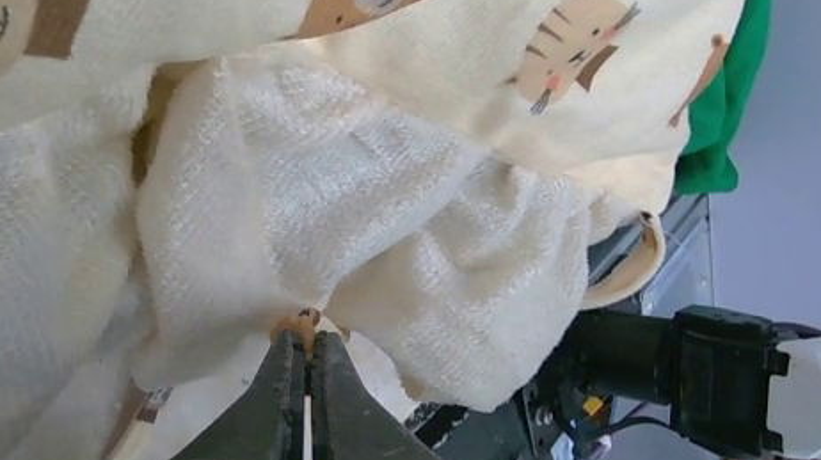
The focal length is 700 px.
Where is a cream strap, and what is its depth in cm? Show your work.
Position in the image: (640, 263)
Opposite edges: (604, 306), (660, 226)
Span in pixels = sqrt((660 - 604)**2 + (306 - 226)**2) = 98 px
Physical span ~ 3.2 cm
Depth = focal length * physical span / span in pixels = 700 * 3.2 / 98 = 22.9 cm
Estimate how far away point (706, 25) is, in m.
0.18
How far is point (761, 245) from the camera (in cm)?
71.6
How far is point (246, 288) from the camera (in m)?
0.15
